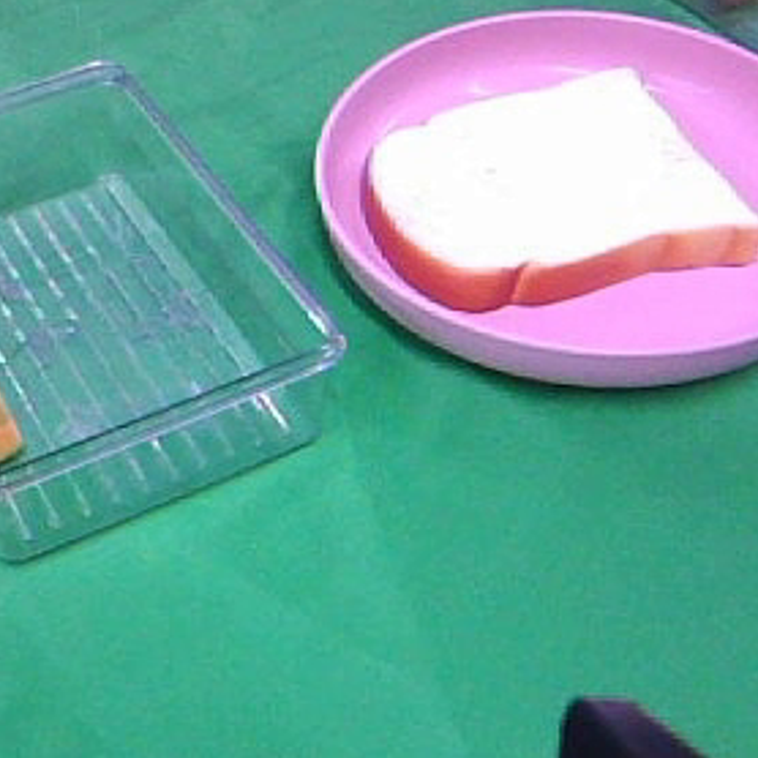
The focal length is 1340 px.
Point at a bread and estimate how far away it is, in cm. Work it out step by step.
Pixel: (543, 194)
Edge pixels: (368, 228), (705, 161)
Span in the image = √((705 - 368)² + (228 - 161)²) = 344 px
Real span ≈ 13.4 cm
Distance = focal length · real span / span in the image = 1340 · 13.4 / 344 = 52.2 cm
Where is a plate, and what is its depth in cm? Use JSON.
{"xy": [663, 328], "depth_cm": 49.6}
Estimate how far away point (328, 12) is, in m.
0.66
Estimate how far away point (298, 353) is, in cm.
46.6
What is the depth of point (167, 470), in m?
0.45
